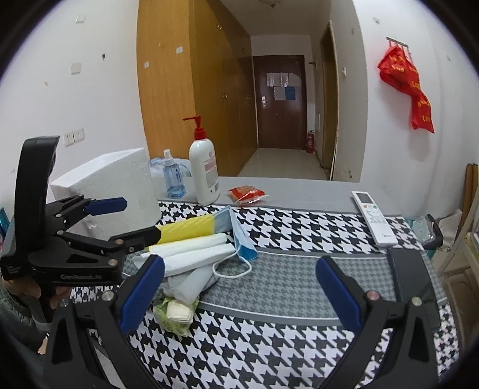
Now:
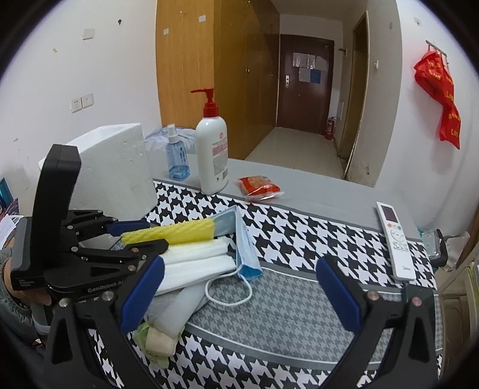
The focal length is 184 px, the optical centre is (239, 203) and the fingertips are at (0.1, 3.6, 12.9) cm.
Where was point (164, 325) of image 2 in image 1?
[183, 293]
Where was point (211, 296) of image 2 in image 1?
[218, 273]
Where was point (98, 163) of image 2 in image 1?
[109, 181]
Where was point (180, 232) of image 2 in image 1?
[187, 227]
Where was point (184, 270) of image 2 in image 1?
[192, 256]
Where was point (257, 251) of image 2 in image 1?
[251, 241]
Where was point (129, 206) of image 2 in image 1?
[138, 219]
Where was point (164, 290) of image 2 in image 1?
[178, 270]
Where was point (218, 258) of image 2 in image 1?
[220, 246]
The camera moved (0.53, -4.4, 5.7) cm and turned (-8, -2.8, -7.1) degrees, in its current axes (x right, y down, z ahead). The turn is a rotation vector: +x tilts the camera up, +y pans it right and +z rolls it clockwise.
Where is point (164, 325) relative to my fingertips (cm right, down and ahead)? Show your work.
Match in image 1: (183, 293)
Lens distortion: too large to triangulate
Estimated depth: about 12.3 cm
Right of the camera: about -6.5 cm
Down from the camera: about 10.5 cm
Offset = (right, down, depth) - fingertips = (-6.5, 10.5, 12.3) - (0.1, 3.6, 12.9) = (-6.6, 6.9, -0.6) cm
If I closed now, would that point be between the fingertips? no
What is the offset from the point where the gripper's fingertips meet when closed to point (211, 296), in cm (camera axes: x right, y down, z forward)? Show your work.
Match in image 1: (218, 273)
Lens distortion: too large to triangulate
Estimated depth: about 19.1 cm
Right of the camera: about -3.3 cm
Down from the camera: about 10.8 cm
Offset = (right, down, depth) - fingertips = (-3.3, 10.8, 19.1) - (0.1, 3.6, 12.9) = (-3.4, 7.2, 6.2) cm
If I closed now, would that point be between the fingertips? no
